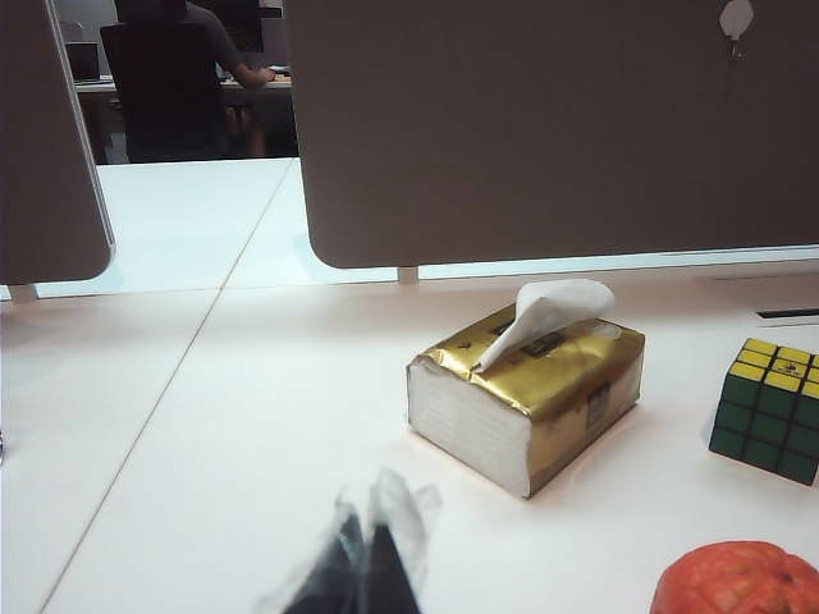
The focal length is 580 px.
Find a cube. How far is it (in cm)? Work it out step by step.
Pixel: (771, 409)
Edges: (760, 468), (790, 348)
Apparent span = √((790 - 760)² + (468 - 348)²) = 124 px
Actual span ≈ 7.8 cm
Depth = focal length × actual span / apparent span = 580 × 7.8 / 124 = 36.5 cm
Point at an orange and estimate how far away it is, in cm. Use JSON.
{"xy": [741, 580], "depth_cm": 20.3}
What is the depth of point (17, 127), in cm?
52.0
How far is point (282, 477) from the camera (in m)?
0.358
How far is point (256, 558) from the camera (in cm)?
30.4
